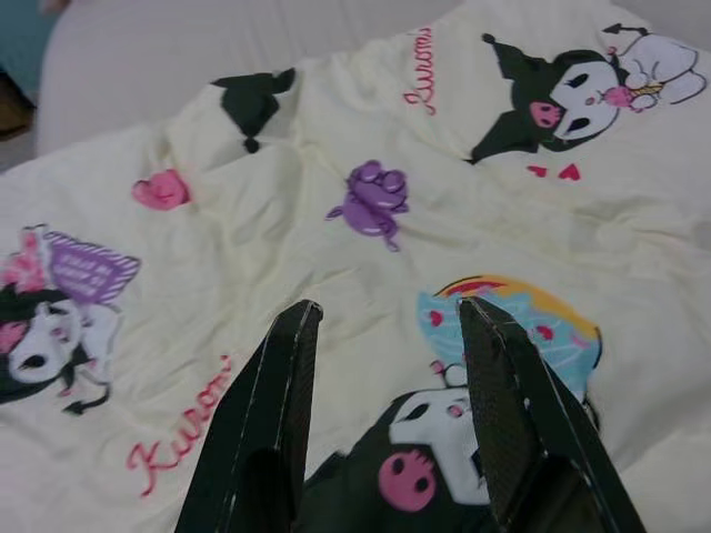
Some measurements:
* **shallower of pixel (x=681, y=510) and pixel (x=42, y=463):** pixel (x=681, y=510)
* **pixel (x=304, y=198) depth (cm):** 52.9
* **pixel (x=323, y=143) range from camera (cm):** 56.1
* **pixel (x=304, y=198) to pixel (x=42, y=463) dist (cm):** 36.7
